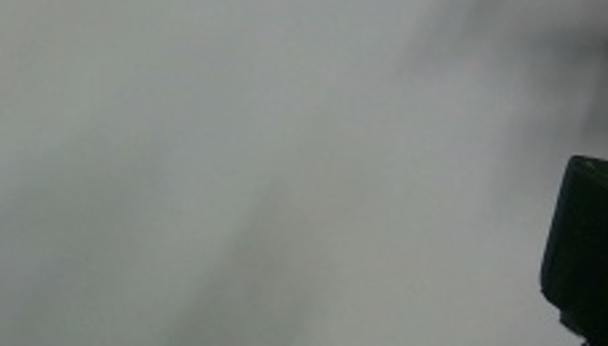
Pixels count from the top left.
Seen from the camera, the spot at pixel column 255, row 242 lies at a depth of 10 inches.
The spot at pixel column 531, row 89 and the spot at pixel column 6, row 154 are 10 inches apart.
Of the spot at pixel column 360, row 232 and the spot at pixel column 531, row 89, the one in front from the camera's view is the spot at pixel column 360, row 232.
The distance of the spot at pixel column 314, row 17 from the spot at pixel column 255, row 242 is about 6 inches.
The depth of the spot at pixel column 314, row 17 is 13 inches.
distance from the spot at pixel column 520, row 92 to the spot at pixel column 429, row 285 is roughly 5 inches
